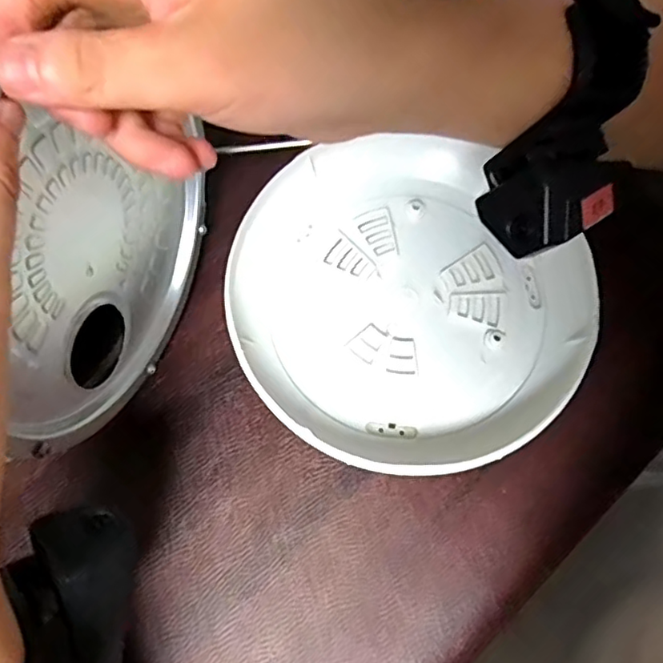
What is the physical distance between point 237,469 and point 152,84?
0.233m

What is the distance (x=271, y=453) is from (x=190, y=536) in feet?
0.205

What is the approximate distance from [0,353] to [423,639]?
26.1 centimetres

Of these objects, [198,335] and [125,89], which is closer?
[125,89]

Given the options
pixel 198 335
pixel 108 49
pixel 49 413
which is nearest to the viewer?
pixel 108 49

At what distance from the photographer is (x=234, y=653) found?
1.036ft

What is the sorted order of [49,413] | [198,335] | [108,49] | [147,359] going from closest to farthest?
[108,49] < [49,413] < [147,359] < [198,335]

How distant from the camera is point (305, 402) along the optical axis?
1.124 feet

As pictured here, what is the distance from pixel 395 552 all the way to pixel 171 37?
0.273m

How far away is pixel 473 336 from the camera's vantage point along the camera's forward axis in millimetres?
349

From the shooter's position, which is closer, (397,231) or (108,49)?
(108,49)

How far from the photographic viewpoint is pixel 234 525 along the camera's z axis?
0.333 metres

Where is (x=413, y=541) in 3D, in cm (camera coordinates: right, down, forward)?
(4.5, 11.5, 32.8)

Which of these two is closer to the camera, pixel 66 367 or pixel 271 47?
pixel 271 47

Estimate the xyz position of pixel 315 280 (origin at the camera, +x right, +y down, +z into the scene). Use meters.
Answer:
(-0.010, -0.031, 0.362)

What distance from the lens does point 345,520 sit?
33.3 cm

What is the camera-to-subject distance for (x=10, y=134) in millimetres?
163

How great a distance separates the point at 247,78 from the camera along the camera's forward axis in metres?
0.158

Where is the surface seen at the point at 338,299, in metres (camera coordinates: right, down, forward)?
(0.004, -0.019, 0.357)

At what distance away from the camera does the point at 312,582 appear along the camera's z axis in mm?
324

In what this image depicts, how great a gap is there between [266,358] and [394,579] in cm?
14.0

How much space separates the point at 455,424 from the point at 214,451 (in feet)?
0.456

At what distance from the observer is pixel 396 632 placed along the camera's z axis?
0.316m
